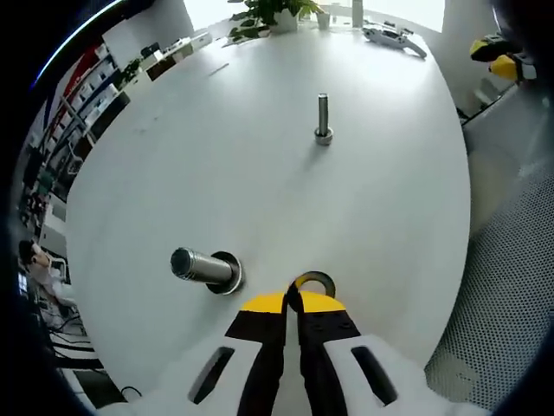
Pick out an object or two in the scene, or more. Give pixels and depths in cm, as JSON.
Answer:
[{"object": "white table", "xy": [382, 198], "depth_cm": 15.8}, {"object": "washer", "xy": [313, 282], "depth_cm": 13.7}]

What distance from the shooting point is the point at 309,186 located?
17.3 centimetres

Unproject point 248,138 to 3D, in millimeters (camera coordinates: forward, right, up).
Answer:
(213, -52, 91)

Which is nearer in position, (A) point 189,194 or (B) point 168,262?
(B) point 168,262

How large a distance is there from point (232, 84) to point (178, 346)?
43.1cm

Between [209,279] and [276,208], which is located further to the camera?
[276,208]

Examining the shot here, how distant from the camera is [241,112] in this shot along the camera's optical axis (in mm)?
241

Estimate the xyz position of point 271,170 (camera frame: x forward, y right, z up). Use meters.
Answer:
(0.187, -0.019, 0.042)

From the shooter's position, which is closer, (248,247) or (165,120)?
(248,247)

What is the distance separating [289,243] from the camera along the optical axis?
0.506 ft

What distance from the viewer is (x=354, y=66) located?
0.924 feet

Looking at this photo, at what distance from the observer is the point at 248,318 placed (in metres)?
0.074

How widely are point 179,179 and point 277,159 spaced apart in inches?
5.14

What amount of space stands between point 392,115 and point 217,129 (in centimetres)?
25.3

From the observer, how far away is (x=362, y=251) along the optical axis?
0.143 m

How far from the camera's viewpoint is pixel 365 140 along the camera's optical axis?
0.189m

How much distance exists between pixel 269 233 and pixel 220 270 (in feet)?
0.183

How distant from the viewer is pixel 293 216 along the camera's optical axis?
0.164 metres
